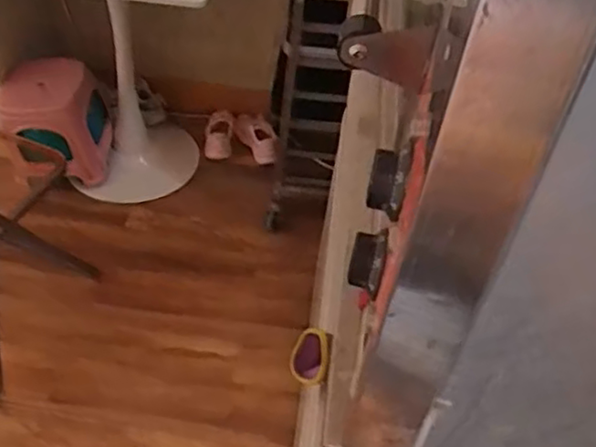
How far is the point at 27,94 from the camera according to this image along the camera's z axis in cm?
174.2

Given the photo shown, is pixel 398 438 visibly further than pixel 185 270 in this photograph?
No

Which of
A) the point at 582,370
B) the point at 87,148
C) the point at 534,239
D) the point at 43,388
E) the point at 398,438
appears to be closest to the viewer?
the point at 534,239

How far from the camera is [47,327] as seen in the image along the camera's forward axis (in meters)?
1.61

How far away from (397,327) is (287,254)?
1.15 meters

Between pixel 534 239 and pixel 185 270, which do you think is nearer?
pixel 534 239

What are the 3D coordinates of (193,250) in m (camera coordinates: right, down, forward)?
(-0.304, 0.078, 1.913)

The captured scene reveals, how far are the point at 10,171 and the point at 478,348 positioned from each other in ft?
5.56

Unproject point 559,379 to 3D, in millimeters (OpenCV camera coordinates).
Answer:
(168, 100, 450)

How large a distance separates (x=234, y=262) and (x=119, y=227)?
1.133 feet

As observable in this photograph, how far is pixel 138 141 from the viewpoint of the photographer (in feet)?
6.58

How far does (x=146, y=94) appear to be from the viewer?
7.089ft

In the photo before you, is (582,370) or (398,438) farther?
(398,438)

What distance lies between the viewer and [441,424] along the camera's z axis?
500 mm

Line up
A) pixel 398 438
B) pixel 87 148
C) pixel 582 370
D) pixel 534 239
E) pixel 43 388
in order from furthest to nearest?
pixel 87 148
pixel 43 388
pixel 398 438
pixel 582 370
pixel 534 239

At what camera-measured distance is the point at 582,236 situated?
0.35 metres

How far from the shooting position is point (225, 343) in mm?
1646

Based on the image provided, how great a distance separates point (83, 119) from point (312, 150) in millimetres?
646

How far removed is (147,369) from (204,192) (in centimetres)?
60.3

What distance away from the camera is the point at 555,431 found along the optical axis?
492mm

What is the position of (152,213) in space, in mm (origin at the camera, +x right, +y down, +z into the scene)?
(-430, -31, 1926)

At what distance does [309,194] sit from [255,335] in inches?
16.44

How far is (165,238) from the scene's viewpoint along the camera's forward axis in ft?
6.28
